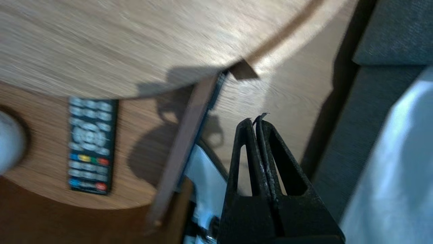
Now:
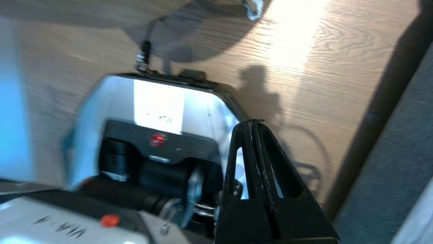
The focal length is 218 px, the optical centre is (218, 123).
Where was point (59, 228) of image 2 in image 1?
out of view
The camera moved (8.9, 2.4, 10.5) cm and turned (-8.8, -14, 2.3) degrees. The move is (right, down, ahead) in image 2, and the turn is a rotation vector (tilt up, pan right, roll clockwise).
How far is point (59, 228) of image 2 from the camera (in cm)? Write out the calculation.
Same point in image 1: out of view, so can't triangulate
Estimated depth ≈ 27.7 cm
